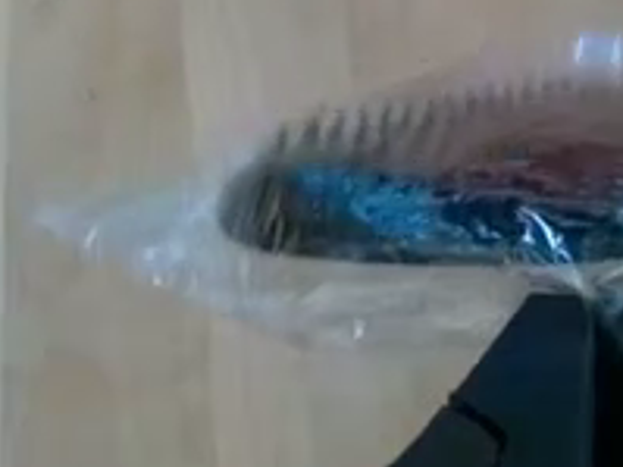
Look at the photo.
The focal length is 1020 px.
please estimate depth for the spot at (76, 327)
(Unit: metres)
About 0.261 m.
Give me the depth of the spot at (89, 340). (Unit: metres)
About 0.259 m.
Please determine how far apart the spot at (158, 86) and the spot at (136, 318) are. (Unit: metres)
About 0.067 m.
